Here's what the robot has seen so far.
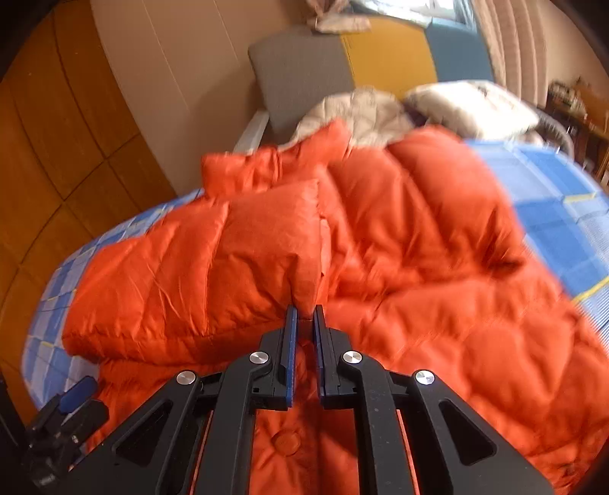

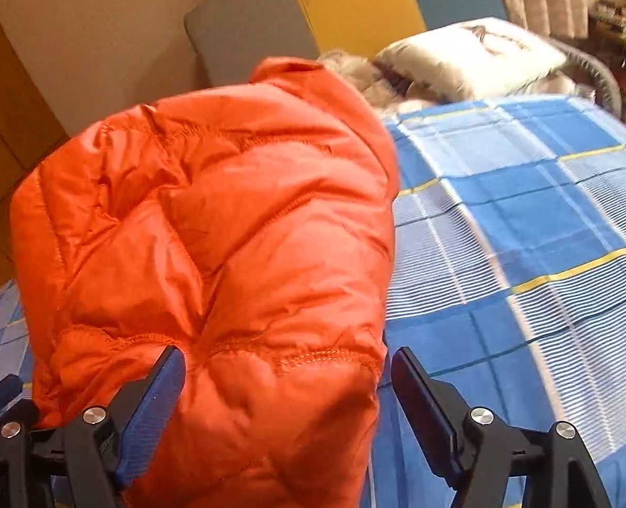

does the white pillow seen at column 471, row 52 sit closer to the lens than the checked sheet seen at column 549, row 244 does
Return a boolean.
False
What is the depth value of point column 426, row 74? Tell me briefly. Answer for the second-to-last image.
The depth is 65 cm.
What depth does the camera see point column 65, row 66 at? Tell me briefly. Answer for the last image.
Maybe 102 cm.
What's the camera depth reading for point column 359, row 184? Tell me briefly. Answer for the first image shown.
About 21 cm from the camera.
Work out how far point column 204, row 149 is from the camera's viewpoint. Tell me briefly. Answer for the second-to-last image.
It's roughly 126 cm from the lens.
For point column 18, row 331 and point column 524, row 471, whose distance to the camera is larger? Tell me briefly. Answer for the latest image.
Point column 18, row 331 is the more distant one.
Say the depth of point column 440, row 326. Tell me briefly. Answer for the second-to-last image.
That's 13 cm.
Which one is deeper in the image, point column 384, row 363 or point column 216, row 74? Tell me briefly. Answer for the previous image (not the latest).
The more distant is point column 216, row 74.
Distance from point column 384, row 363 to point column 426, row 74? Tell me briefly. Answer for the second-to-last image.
roughly 106 cm
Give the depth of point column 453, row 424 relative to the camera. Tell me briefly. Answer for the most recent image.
Around 7 cm.
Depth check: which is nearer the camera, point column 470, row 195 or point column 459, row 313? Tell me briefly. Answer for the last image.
Point column 459, row 313 is in front.
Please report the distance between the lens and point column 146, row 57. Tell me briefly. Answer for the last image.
Looks like 110 cm.
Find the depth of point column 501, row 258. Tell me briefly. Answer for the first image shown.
14 cm, roughly.
